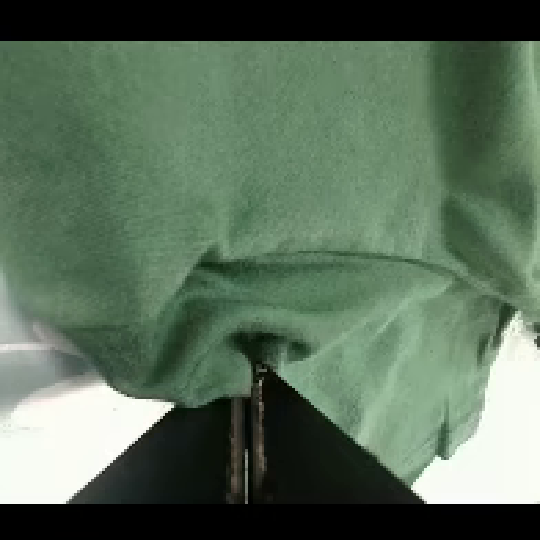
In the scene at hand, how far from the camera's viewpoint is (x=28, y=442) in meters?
0.147

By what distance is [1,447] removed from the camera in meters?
0.143

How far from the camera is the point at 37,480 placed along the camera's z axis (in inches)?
6.07

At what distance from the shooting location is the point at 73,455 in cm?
15.8

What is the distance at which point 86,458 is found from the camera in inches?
6.32
